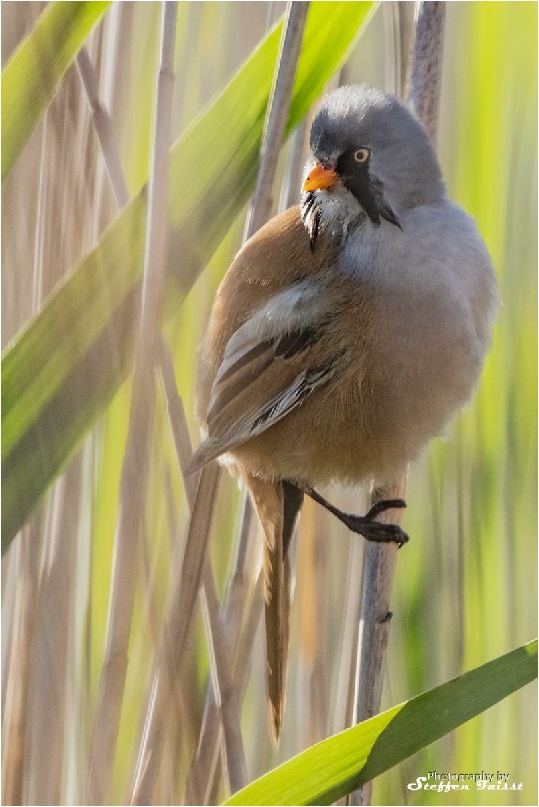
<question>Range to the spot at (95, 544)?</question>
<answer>0.289 metres</answer>
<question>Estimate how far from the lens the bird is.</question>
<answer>0.275 metres</answer>
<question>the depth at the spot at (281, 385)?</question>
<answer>0.277 metres</answer>
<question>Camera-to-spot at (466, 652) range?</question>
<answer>0.284 metres</answer>
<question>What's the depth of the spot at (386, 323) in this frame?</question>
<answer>0.273 metres</answer>
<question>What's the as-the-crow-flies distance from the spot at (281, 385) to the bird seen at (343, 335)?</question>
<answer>0.017 metres</answer>
